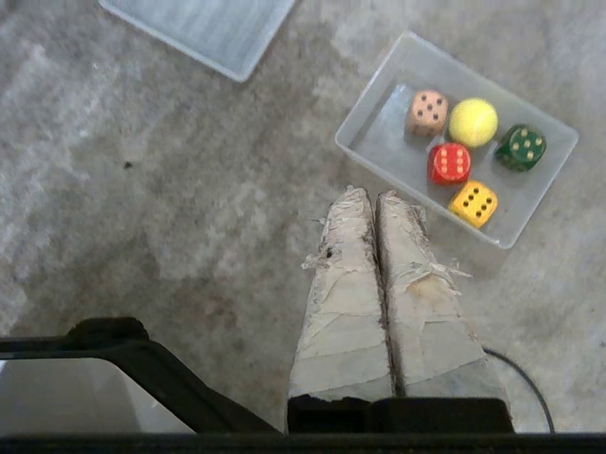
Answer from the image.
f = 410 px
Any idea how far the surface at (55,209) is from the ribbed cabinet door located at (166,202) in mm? ribbed cabinet door not found
How far back from the lens is the yellow die in mm? 507
Can you tell how far the surface at (327,197) is from the camera in mm? 587
Find a red die and give the pixel. (450,164)
How far are the surface at (475,135) and the dark green die located at (521,147) from each other in mm? 62
Give a pixel on a beige die, and its distance along the optical axis in mm. (426,112), 525 millimeters
